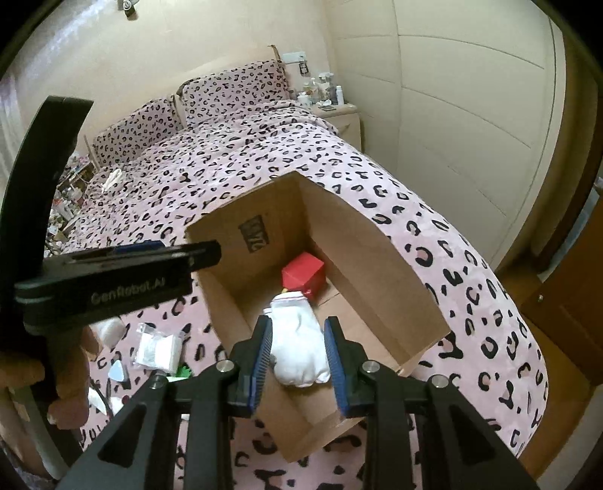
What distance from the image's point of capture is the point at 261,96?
1.259 metres

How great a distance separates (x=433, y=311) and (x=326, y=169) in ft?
1.660

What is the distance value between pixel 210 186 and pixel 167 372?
523mm

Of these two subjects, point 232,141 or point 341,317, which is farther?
point 232,141

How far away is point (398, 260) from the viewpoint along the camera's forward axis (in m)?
0.174

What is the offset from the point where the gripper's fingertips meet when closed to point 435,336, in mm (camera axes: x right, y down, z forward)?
(106, 22, 20)

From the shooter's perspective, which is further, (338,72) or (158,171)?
(338,72)

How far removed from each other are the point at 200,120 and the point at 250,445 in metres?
1.652

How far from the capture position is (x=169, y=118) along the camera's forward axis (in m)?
1.193

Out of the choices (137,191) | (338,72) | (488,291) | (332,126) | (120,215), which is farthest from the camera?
(338,72)

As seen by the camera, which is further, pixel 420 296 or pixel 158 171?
pixel 158 171

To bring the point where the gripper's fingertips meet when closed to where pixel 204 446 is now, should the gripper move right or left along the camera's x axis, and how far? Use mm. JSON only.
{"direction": "left", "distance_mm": 26}

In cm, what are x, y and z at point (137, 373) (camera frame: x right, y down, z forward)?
(-28.2, 20.0, 30.2)

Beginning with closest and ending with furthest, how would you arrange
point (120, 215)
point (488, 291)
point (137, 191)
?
point (488, 291) < point (120, 215) < point (137, 191)

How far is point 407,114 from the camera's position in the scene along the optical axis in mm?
927

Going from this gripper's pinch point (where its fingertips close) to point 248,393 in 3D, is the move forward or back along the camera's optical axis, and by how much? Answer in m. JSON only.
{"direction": "back", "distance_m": 0.059}

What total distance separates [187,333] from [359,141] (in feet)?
5.480

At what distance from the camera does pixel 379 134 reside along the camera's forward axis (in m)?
1.283

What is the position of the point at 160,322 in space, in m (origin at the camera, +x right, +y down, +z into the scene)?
(-0.249, 0.113, 0.361)

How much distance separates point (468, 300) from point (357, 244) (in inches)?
9.24

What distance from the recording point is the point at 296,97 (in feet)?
4.599

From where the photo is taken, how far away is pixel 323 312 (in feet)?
1.067

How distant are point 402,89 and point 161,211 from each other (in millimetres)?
1218

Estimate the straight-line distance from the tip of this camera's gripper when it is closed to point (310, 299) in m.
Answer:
0.197

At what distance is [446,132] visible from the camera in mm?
734

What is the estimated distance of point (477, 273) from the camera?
12.26 inches

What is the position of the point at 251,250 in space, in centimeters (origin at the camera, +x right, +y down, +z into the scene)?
(-5.7, -1.3, 29.5)
